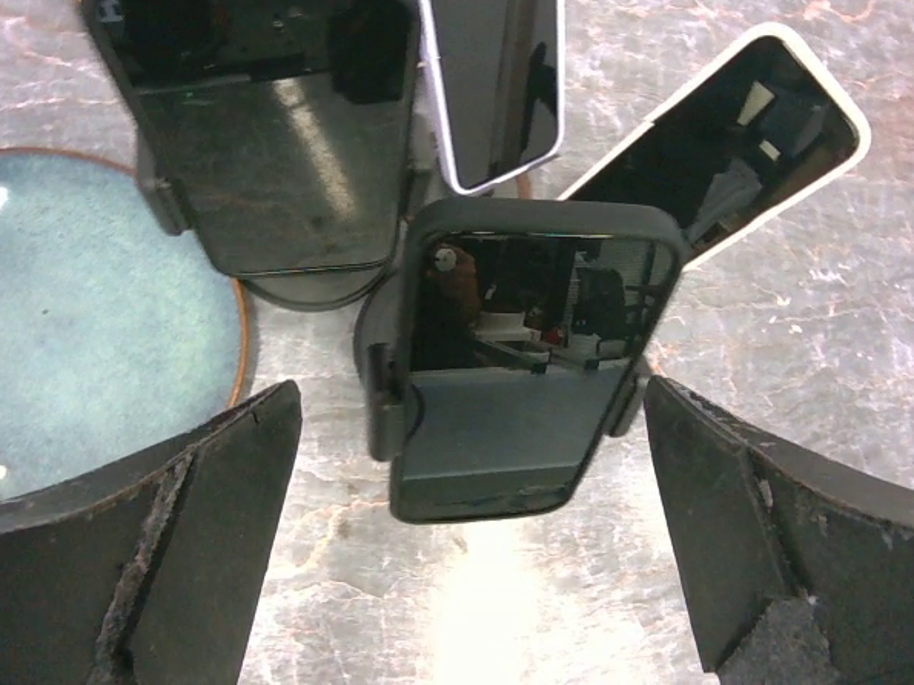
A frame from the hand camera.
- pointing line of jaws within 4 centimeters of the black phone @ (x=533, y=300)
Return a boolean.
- True
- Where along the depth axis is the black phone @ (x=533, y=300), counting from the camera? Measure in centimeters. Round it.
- About 16 centimeters from the camera.
